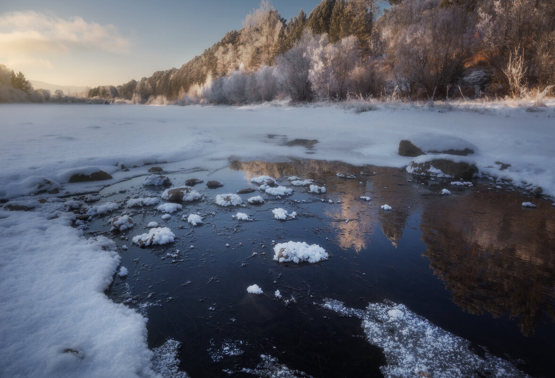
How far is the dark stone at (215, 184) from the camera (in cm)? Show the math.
Edge pixels: (206, 184), (223, 184)
Physical span ~ 34.7 cm
Span in pixels = 223 - 206 = 17 px
Focal length ~ 270 px
Distance = focal length * physical span / span in pixels = 270 * 34.7 / 17 = 551.1 cm
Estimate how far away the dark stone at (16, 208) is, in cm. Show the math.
Edge pixels: (5, 207), (28, 208)
Physical span ~ 35.8 cm
Span in pixels = sqrt((28 - 5)**2 + (208 - 207)**2) = 23 px
Distance = focal length * physical span / span in pixels = 270 * 35.8 / 23 = 420.3 cm
